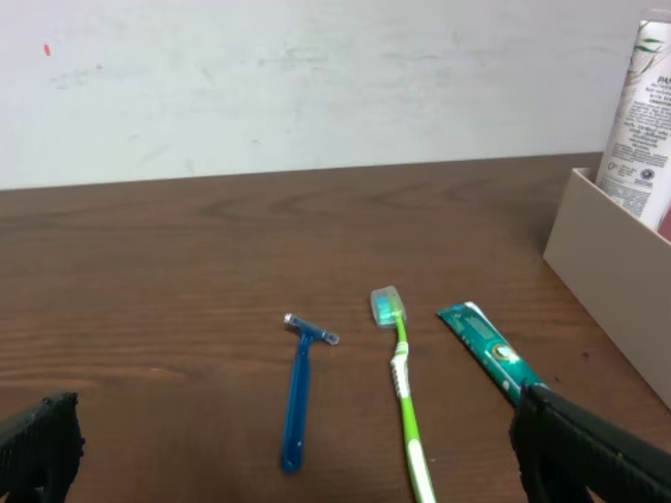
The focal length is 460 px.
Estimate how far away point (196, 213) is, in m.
0.527
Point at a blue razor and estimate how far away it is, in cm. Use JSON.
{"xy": [313, 334], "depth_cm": 34.9}
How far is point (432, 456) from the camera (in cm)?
26.6
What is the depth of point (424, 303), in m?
0.383
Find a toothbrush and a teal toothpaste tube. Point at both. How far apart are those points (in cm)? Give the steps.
Toothbrush: pixel (387, 308), depth: about 35.9 cm
Teal toothpaste tube: pixel (509, 370), depth: about 29.7 cm
Gap across the image: about 7.5 cm
Depth gap = 35.9 - 29.7 = 6.2 cm
Total distance = sqrt(gap across the image^2 + depth gap^2) = sqrt(7.5^2 + 6.2^2) = 9.7 cm
